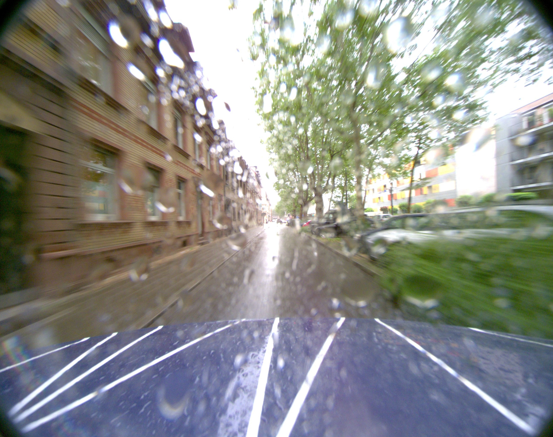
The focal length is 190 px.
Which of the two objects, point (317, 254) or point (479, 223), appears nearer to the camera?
point (479, 223)

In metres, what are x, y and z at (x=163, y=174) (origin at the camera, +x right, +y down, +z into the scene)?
(-4.52, -1.82, 7.70)

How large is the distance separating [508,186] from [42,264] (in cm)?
3546

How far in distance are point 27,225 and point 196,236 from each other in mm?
7086

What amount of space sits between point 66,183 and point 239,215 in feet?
63.1

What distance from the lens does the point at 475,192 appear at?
29236mm

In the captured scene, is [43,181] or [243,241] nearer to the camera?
[43,181]

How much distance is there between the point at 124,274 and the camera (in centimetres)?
561

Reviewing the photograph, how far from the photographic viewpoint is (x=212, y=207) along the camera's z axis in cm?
1395

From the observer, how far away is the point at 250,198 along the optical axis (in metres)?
32.8

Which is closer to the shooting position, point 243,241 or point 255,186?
point 243,241

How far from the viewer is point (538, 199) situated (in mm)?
20264

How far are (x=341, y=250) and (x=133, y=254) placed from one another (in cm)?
806

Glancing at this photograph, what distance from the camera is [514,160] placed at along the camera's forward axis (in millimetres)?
21105

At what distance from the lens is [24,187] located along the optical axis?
351 cm

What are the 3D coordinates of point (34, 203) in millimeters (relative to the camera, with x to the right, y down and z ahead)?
(-4435, -307, 3535)

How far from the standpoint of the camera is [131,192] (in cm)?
603

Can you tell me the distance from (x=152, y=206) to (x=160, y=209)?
0.33 metres

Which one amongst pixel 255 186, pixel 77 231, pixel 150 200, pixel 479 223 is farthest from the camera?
pixel 255 186

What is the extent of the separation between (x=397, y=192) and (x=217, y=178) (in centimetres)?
4320

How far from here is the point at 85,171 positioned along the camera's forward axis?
192 inches

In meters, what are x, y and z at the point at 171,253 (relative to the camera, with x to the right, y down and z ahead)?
(-4.45, 1.37, 8.14)

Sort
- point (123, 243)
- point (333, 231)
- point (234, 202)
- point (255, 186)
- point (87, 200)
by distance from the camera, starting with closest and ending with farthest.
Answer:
1. point (87, 200)
2. point (123, 243)
3. point (333, 231)
4. point (234, 202)
5. point (255, 186)
